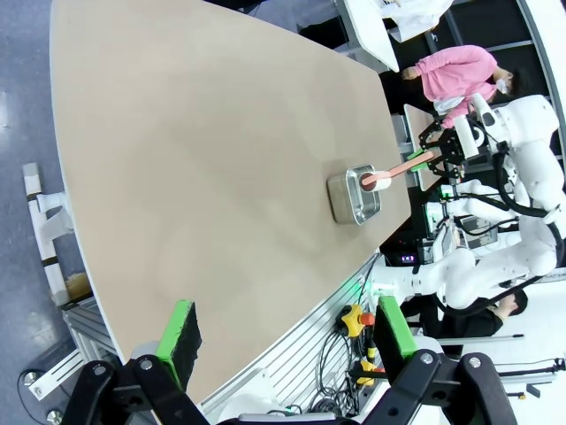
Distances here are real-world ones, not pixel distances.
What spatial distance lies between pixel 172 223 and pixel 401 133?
2.09 meters

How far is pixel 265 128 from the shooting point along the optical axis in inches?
21.91

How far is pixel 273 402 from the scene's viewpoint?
655 mm

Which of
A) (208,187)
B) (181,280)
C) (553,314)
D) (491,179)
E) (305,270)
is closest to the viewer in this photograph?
(181,280)

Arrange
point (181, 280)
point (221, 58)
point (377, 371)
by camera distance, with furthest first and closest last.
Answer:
1. point (377, 371)
2. point (221, 58)
3. point (181, 280)

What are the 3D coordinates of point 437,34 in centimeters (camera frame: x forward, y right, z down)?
(334.1, 199.1, -234.5)

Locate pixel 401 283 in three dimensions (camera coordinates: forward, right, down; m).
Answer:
(1.104, 0.436, 0.243)

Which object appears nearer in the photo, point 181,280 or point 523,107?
point 181,280

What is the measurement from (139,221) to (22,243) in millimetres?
951

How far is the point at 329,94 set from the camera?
783 millimetres

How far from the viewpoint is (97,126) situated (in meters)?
0.31

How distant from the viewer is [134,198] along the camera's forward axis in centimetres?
34.6

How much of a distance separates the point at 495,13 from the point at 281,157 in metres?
4.28

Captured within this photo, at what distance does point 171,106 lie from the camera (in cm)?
39.9

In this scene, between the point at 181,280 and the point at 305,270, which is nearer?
the point at 181,280

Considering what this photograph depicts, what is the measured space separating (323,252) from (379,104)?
28.87 inches

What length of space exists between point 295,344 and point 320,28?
2502 mm

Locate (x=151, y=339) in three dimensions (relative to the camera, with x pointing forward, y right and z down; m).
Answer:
(0.335, -0.153, 0.142)

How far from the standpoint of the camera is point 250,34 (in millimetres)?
553

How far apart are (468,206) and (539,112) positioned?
5.498 feet

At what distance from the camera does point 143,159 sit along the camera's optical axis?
0.36 meters

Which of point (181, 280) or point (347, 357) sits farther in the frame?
point (347, 357)

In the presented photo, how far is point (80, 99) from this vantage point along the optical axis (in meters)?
0.30
